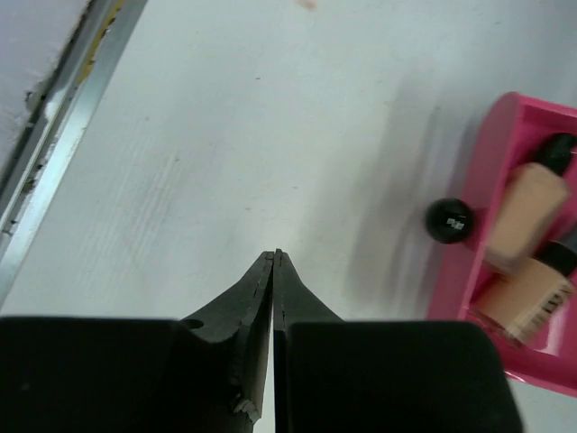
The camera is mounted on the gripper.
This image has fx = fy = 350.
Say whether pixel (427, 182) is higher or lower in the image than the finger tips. higher
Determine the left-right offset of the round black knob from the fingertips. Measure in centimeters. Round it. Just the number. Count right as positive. 11
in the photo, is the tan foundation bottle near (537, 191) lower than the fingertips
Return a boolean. false
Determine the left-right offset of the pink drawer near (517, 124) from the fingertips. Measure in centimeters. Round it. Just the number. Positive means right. 14
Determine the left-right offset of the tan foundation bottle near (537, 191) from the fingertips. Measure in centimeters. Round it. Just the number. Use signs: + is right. 16
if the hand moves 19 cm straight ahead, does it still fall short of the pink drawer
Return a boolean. false
